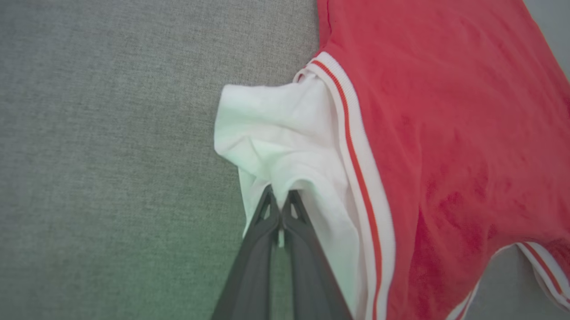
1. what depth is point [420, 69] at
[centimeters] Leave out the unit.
15.7
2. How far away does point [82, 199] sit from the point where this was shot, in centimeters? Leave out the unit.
9.8
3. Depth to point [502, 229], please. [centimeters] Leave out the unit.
14.4
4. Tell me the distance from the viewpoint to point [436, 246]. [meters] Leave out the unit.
0.130
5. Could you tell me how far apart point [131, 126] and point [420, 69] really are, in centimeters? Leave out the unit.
19.1
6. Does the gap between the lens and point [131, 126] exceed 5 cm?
yes
